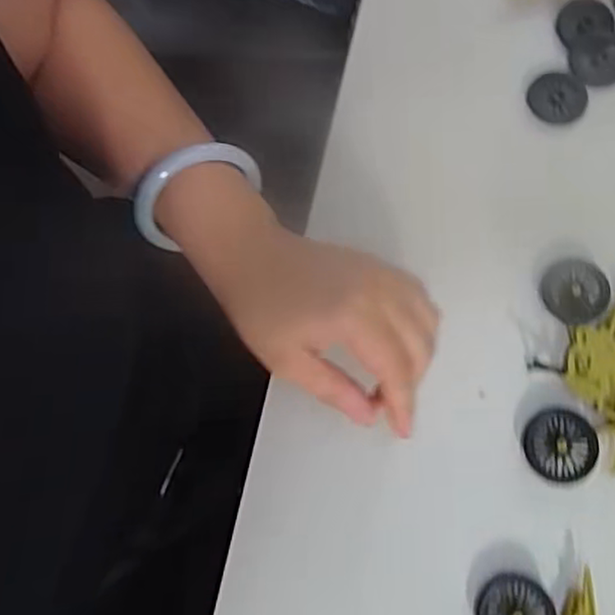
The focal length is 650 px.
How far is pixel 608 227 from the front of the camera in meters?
0.36

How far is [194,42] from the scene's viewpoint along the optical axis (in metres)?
0.65

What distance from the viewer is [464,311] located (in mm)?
373

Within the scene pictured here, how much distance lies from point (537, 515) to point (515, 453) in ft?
0.10

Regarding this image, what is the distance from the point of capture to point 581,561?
13.24 inches

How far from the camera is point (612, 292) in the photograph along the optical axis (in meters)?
0.35

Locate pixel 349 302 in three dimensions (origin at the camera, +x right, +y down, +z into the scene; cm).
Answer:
(2.0, -0.3, 28.7)

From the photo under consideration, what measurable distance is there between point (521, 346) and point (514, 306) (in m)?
0.02

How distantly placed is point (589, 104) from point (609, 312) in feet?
0.44

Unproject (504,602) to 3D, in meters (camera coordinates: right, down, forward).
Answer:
(0.100, 0.144, 0.339)

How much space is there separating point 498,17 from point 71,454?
1.224 ft

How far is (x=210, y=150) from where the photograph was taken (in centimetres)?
33.4

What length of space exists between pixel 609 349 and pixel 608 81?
172 millimetres

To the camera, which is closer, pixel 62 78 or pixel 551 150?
pixel 62 78

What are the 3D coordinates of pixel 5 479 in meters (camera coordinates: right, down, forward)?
(-0.158, 0.088, 0.399)

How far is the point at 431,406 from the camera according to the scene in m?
0.37

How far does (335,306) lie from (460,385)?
4.47 inches

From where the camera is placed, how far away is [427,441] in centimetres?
36.4

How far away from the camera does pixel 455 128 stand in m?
0.39
